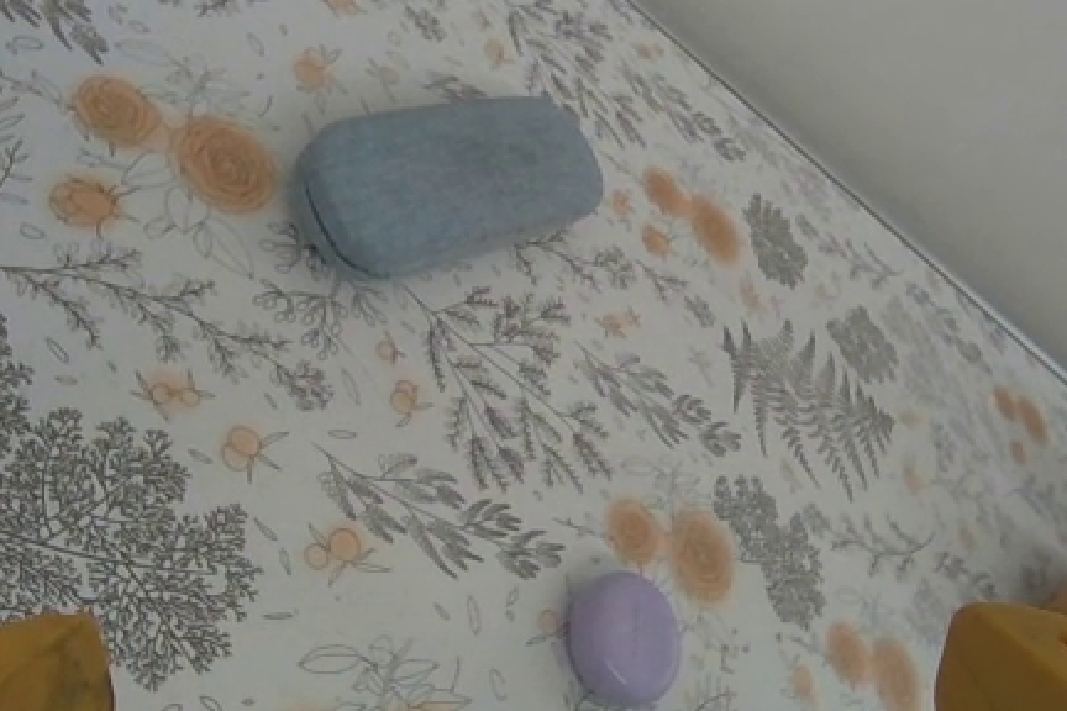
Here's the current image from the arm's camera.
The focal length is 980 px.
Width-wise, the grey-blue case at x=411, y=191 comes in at 6.1 cm.
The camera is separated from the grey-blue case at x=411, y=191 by 35.9 cm.
